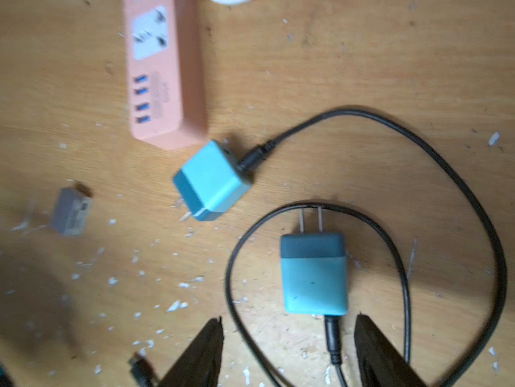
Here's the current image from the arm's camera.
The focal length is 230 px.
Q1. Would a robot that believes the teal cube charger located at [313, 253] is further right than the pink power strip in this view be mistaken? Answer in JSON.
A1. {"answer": "no"}

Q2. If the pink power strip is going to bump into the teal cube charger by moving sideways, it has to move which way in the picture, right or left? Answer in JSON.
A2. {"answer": "right"}

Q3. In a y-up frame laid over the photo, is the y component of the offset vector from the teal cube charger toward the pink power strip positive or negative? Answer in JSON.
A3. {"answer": "positive"}

